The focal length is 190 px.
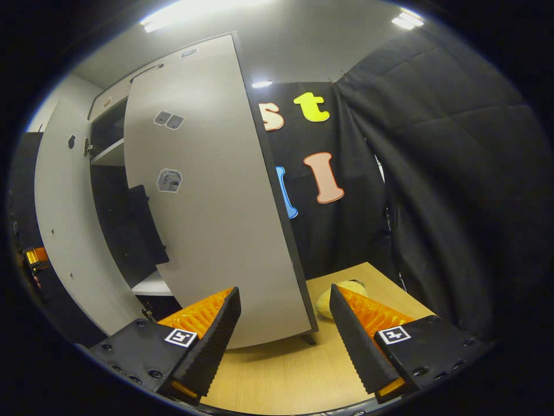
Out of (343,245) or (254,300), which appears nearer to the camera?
(254,300)

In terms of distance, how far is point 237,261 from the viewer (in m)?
0.323

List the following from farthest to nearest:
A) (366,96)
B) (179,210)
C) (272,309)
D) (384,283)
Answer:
1. (366,96)
2. (384,283)
3. (272,309)
4. (179,210)

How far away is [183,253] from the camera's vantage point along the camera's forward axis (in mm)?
305

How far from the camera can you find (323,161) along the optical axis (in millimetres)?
1011

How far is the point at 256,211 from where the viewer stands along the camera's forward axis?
1.047 ft

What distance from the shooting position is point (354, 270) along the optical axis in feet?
2.669

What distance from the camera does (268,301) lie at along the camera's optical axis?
1.126 ft

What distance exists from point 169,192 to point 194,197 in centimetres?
5.0

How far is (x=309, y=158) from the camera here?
3.280 ft

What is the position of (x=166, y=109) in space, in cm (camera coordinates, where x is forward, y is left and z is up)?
(26.2, 21.7, 21.8)

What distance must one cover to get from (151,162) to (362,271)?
941 mm

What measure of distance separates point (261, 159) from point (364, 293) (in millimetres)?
595

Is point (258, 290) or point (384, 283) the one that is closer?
point (258, 290)

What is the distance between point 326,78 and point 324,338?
5.689 ft

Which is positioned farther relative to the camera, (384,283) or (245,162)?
(384,283)

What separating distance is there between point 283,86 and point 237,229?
118.9 centimetres

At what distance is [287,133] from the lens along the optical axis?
38.73 inches

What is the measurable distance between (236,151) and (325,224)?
2.679ft

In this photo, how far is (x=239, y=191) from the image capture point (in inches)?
12.21

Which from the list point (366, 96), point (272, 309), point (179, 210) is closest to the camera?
point (179, 210)

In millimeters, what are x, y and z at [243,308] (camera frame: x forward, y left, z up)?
(338, 75, -244)

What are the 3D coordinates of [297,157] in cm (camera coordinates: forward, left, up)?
(99.2, -11.3, 32.2)
